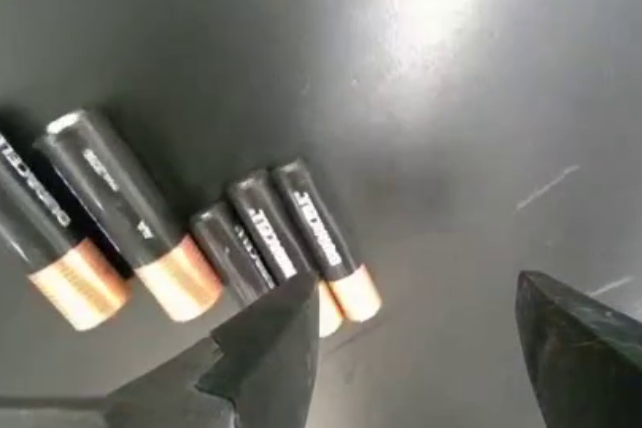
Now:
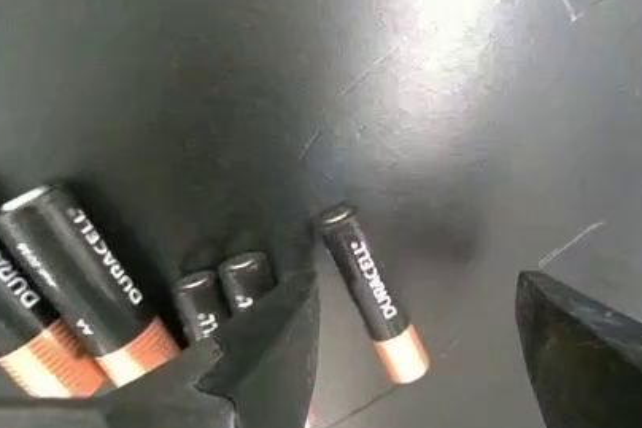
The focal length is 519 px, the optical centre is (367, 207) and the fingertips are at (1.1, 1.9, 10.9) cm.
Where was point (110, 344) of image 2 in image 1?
[143, 258]
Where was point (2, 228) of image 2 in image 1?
[47, 147]
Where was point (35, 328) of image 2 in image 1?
[64, 247]
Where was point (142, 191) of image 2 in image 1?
[164, 120]
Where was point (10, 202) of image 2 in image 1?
[52, 124]
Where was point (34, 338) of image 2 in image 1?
[62, 256]
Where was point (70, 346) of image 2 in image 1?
[97, 264]
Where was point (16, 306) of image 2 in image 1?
[46, 227]
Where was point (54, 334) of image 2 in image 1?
[81, 254]
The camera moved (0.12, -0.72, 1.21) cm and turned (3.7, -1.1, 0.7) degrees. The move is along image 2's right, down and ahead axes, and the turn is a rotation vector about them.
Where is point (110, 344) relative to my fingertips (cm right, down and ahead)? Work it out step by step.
In image 1: (143, 258)
Lens distortion: small
Corrected for the turn = (143, 258) rotated by (-3.7, 1.1, -0.7) degrees = (154, 294)
Disparity in y = 294 - 344 = -50 px
Pixels from centre = 294 - 207 = 87 px
Depth = (focal length * move down - pixels from centre * move ahead) / disparity = (519 * (-0.72) - 87 * 1.21) / (-50) = (-373.68 - 105.27) / (-50) = -478.95 / (-50) = 9.6 cm
Right of the camera = (x - centre x) * depth / focal length = (110 - 367) * 9.6 / 519 = -4.8 cm
Down from the camera = (y - centre y) * depth / focal length = (344 - 207) * 9.6 / 519 = 2.5 cm
Offset = (right, down, depth) - fingertips = (-4.8, 2.5, 9.6) - (1.1, 1.9, 10.9) = (-5.9, 0.6, -1.3) cm
Between the fingers? no
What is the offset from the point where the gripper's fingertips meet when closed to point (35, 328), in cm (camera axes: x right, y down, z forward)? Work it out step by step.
In image 1: (64, 247)
Lens distortion: small
Corrected for the turn = (64, 247) rotated by (-3.7, 1.1, -0.7) degrees = (76, 284)
Disparity in y = 284 - 328 = -44 px
Pixels from centre = 284 - 207 = 77 px
Depth = (focal length * move down - pixels from centre * move ahead) / disparity = (519 * (-0.72) - 77 * 1.21) / (-44) = (-373.68 - 93.17) / (-44) = -466.85 / (-44) = 10.6 cm
Right of the camera = (x - centre x) * depth / focal length = (35 - 367) * 10.6 / 519 = -6.8 cm
Down from the camera = (y - centre y) * depth / focal length = (328 - 207) * 10.6 / 519 = 2.5 cm
Offset = (right, down, depth) - fingertips = (-6.8, 2.5, 10.6) - (1.1, 1.9, 10.9) = (-7.9, 0.6, -0.3) cm
Between the fingers? no
